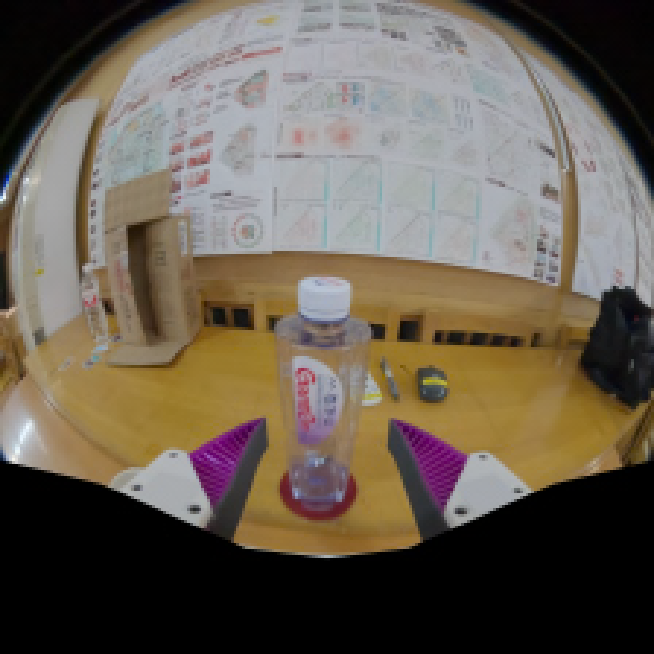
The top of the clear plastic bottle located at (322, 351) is 23.6 centimetres above the work surface.
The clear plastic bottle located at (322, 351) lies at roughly 14.0 centimetres from the camera.
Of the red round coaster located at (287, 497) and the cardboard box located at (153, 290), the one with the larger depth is the cardboard box.
